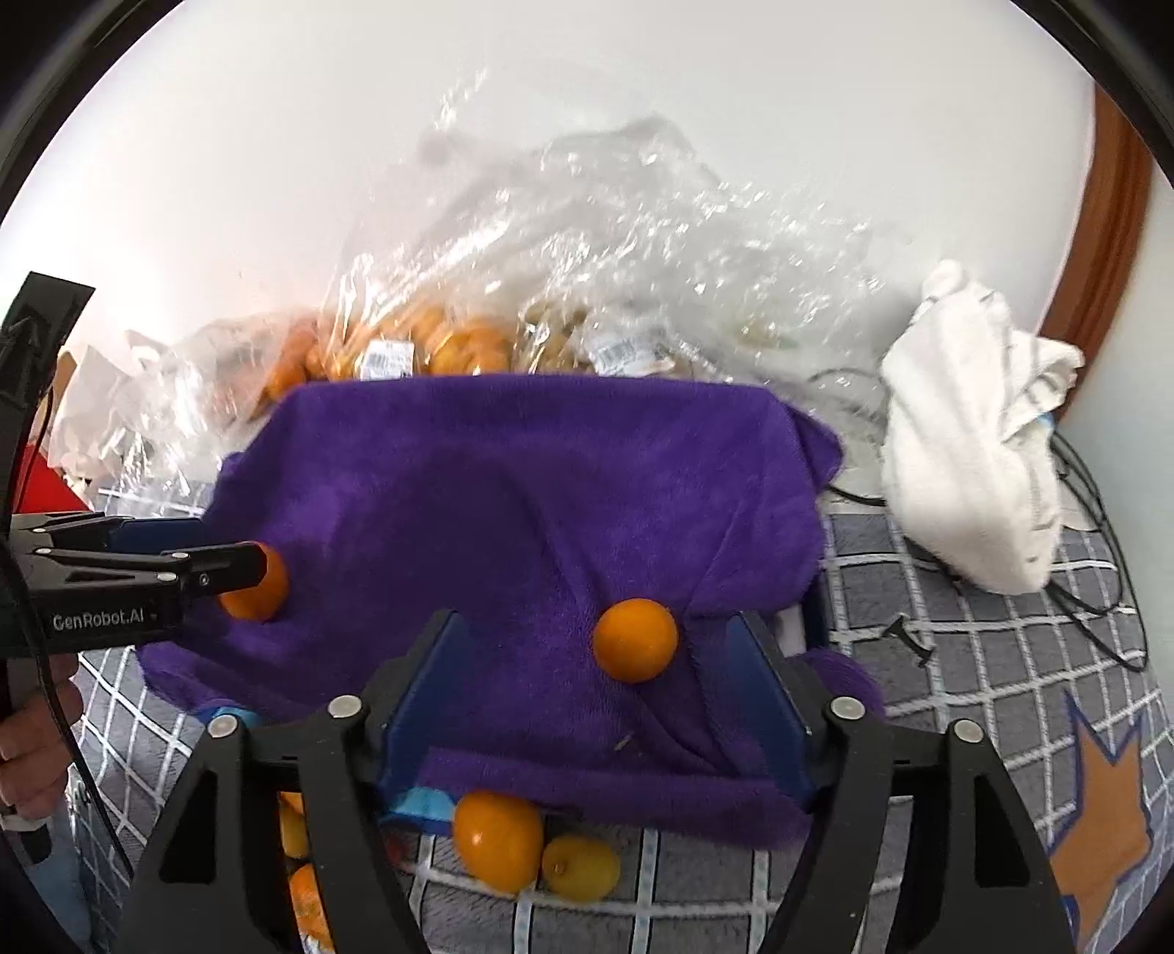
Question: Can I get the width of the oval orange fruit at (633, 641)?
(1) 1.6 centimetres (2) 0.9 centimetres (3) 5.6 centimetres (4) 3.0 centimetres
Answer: (4)

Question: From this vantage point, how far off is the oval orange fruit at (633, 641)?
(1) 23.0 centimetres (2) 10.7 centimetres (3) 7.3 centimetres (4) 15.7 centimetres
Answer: (4)

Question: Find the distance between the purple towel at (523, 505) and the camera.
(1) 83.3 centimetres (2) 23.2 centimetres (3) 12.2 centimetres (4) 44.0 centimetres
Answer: (2)

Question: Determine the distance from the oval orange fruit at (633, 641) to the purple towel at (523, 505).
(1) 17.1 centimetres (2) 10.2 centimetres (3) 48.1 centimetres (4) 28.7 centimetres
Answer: (2)

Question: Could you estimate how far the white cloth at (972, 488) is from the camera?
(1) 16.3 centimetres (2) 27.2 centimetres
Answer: (1)

